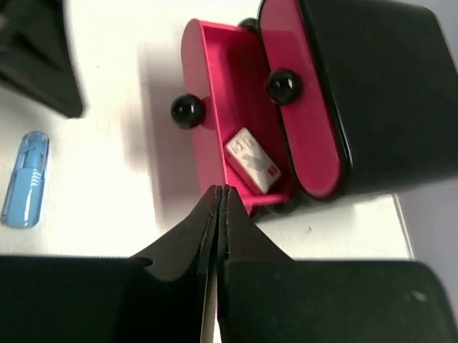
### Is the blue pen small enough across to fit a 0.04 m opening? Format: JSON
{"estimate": true}

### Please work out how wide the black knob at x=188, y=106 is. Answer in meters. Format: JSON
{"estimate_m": 0.029}

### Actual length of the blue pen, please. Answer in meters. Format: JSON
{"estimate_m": 0.085}

